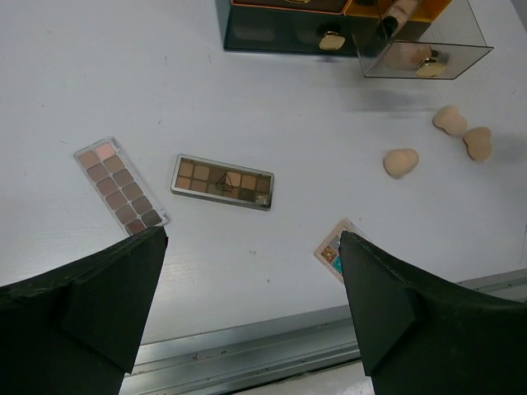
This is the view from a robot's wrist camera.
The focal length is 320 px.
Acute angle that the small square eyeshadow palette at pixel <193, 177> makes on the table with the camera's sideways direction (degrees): 6
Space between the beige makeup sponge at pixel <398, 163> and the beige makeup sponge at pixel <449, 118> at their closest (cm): 10.2
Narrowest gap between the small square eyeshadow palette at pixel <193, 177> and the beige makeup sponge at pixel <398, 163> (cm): 17.8
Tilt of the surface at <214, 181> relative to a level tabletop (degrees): 1
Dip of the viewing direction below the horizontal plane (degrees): 66
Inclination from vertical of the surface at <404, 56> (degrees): 4
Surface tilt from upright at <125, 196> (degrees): 89
